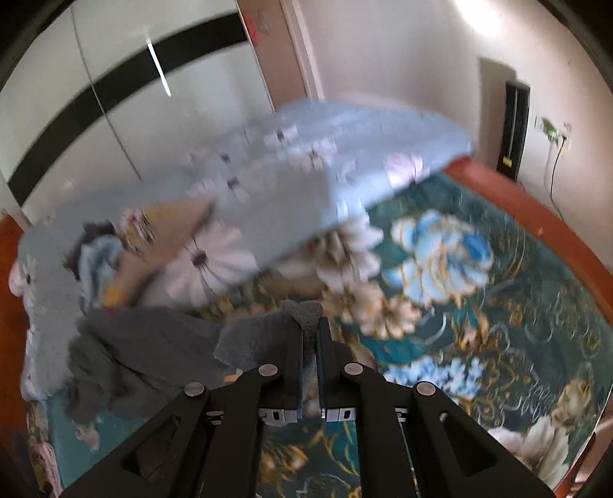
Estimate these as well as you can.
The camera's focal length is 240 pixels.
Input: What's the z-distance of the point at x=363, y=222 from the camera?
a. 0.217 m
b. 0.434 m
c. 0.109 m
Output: b.
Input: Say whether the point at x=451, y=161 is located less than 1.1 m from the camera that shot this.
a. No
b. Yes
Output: b.
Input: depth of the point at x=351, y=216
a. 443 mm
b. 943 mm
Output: a.
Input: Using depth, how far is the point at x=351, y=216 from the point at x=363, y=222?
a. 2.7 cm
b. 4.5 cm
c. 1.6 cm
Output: a.
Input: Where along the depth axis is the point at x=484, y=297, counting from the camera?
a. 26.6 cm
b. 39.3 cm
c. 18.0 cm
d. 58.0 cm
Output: a.
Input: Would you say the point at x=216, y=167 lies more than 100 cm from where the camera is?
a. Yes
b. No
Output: b.
